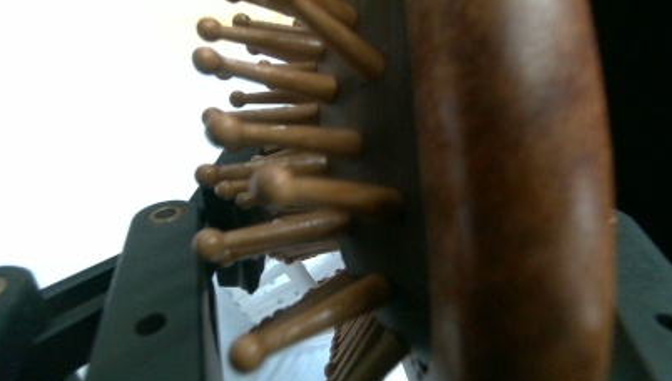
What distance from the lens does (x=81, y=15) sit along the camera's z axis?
0.765 ft

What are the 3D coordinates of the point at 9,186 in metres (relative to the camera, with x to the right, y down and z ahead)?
(-0.147, -0.002, 0.163)

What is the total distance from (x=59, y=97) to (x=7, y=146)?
0.037m

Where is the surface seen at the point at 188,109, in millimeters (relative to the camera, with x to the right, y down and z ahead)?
(-94, -51, 230)

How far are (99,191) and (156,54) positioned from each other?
107 mm

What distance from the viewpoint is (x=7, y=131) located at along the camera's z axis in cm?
17.3

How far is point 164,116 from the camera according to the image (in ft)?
0.719

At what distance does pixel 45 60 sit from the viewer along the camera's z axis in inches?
7.77

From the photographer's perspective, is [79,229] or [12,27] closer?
[79,229]

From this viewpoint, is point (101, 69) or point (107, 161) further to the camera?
point (101, 69)

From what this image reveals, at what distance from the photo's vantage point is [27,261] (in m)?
0.154

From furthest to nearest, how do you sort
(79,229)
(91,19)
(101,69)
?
(91,19) → (101,69) → (79,229)

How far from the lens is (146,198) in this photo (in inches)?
7.53

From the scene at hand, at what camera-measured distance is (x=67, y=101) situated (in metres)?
0.193

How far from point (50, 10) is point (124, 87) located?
0.075 m

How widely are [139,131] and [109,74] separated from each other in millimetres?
41

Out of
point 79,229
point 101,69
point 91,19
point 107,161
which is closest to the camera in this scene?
point 79,229

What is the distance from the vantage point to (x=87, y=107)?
0.647 ft

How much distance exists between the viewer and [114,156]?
0.193 m

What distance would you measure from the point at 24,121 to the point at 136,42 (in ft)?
0.288

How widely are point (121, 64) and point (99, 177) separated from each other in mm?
80

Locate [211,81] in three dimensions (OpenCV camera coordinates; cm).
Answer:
(-8.7, -7.6, 25.2)

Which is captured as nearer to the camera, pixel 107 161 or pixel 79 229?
pixel 79 229
